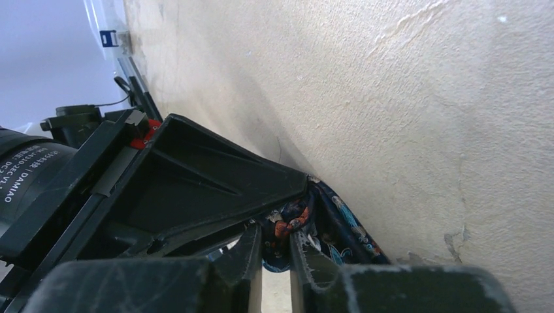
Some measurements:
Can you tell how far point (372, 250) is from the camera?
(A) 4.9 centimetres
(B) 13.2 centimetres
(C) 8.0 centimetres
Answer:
B
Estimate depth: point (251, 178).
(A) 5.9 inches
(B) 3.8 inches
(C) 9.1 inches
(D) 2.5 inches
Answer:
A
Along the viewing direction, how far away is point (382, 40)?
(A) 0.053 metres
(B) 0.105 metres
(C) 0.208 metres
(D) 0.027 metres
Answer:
B
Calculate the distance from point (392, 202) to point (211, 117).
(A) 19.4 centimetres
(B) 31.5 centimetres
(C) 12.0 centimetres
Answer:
A
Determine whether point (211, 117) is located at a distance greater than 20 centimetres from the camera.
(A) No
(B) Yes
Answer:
B
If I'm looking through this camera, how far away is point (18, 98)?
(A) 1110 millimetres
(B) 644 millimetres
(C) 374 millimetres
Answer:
B
